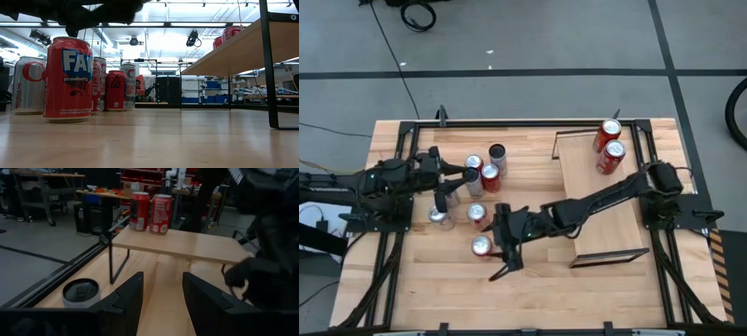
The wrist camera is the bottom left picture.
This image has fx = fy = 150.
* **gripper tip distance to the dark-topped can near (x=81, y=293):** 17 cm
